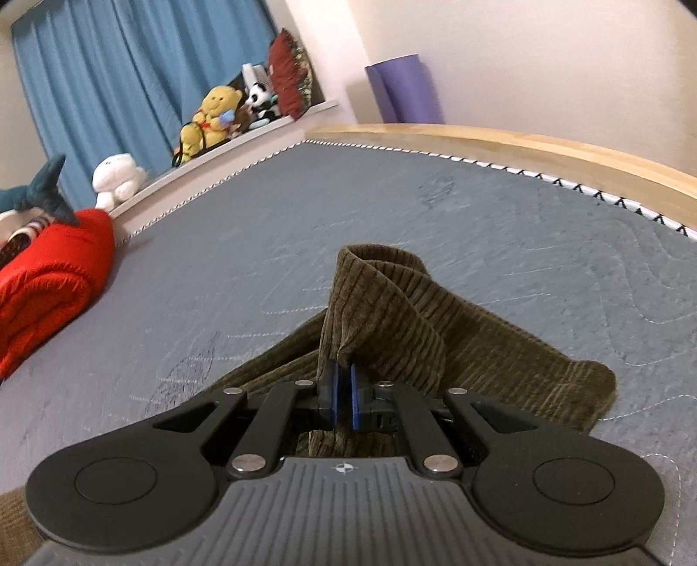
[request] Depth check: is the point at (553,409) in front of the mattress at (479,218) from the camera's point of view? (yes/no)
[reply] yes
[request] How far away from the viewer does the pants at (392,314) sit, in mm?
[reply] roughly 138 mm
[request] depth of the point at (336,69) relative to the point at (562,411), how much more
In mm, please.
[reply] roughly 1021 mm
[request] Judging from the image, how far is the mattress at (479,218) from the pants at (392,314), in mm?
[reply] roughly 272 mm
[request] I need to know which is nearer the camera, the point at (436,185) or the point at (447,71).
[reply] the point at (436,185)
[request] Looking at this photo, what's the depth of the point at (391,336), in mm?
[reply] roughly 138 mm
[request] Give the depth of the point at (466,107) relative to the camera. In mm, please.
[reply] roughly 880 mm
